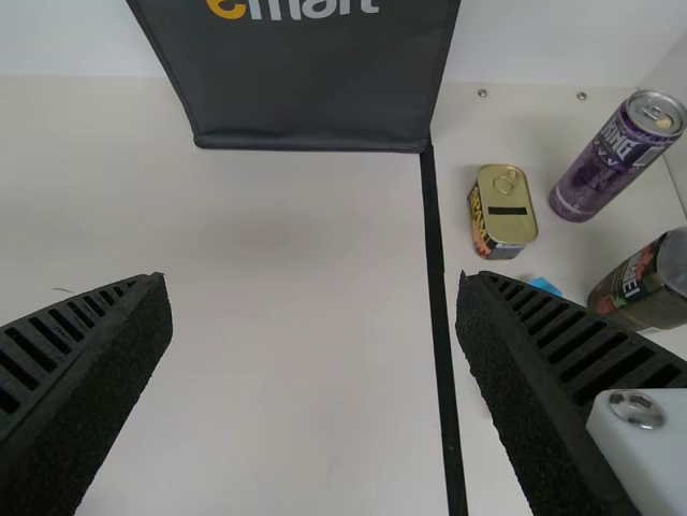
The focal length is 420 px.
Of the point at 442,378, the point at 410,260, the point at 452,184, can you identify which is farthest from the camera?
the point at 452,184

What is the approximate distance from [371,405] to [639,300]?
0.264 m

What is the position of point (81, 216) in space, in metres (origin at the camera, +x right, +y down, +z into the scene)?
(-0.314, -0.049, 0.497)

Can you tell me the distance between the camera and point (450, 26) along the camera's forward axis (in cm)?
39.1

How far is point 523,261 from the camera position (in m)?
0.484

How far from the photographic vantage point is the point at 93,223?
0.494 metres

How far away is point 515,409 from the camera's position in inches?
3.14

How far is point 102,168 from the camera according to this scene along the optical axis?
1.729 feet

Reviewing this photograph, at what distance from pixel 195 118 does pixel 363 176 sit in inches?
8.41

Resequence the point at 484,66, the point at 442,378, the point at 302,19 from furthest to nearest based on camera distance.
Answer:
the point at 484,66, the point at 442,378, the point at 302,19

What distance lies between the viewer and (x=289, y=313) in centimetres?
45.2

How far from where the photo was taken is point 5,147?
1.767ft

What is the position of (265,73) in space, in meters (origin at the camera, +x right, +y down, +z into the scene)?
(-0.083, -0.193, 0.440)

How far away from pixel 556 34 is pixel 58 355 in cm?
63.9

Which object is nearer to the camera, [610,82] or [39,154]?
[39,154]

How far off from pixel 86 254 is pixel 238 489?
1.009 feet

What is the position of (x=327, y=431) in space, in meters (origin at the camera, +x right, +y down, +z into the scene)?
(-0.016, 0.167, 0.403)

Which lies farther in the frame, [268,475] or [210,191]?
[210,191]

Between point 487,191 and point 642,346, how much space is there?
0.413m

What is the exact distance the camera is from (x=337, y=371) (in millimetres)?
427

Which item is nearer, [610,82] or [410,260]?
[410,260]

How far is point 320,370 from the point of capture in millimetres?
427

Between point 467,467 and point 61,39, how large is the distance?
697mm
